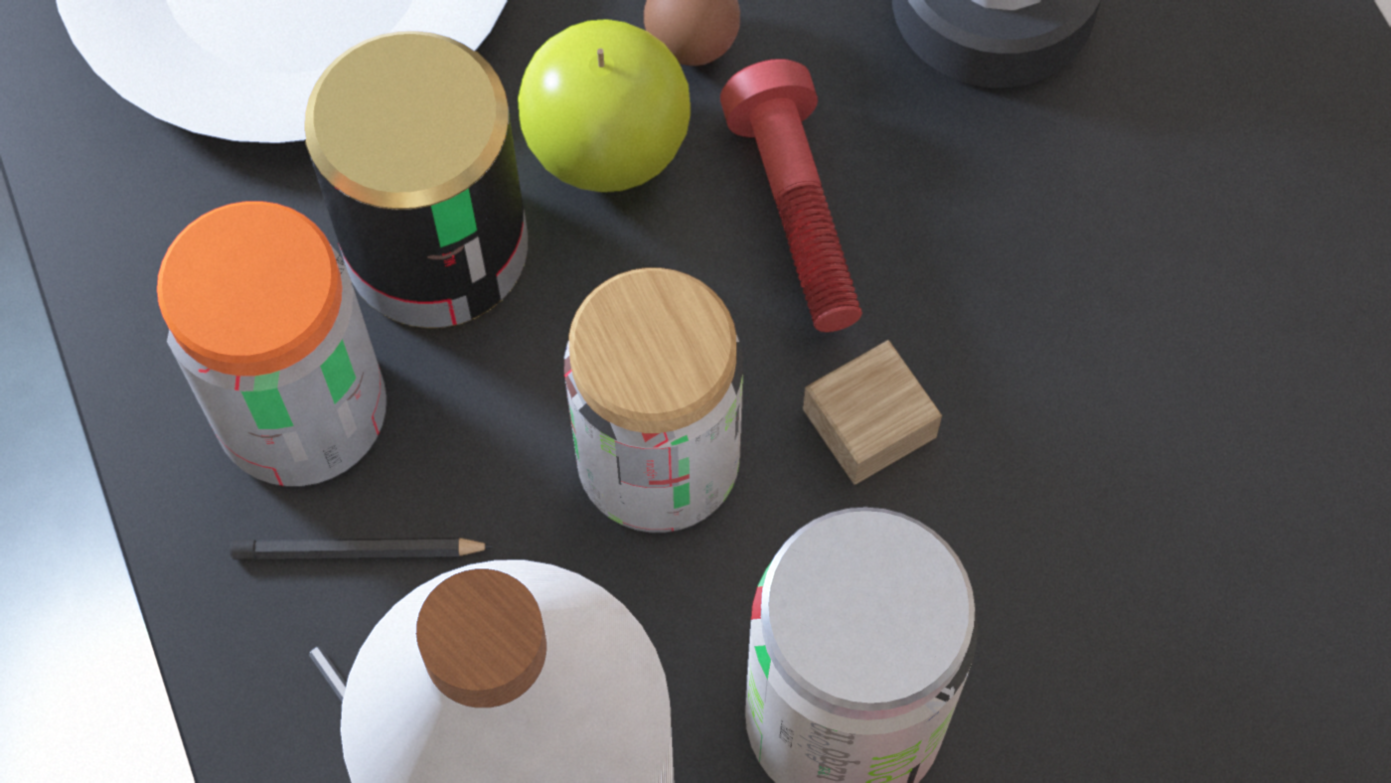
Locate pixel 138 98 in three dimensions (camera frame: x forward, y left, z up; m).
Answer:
(0.928, 0.227, 0.119)

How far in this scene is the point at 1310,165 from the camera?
93.9cm

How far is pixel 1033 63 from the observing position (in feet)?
3.065

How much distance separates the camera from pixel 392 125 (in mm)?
821

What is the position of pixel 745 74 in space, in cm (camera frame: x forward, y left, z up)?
(91.5, -2.0, 12.7)

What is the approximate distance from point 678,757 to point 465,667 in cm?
32.0

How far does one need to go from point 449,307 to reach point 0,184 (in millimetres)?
1230

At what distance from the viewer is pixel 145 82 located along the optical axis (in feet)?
3.070

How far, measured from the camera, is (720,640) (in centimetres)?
85.9

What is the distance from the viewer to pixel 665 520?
0.858 metres

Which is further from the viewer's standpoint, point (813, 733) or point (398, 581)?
point (398, 581)

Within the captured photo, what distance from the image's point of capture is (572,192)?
93.5 cm

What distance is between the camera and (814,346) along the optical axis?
0.907 meters

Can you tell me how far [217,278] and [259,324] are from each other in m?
0.024

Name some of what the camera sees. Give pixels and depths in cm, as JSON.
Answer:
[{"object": "jar", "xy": [655, 398], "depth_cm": 77.6}]

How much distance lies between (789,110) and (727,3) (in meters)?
0.053

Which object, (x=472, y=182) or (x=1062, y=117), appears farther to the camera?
(x=1062, y=117)

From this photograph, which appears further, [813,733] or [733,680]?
[733,680]
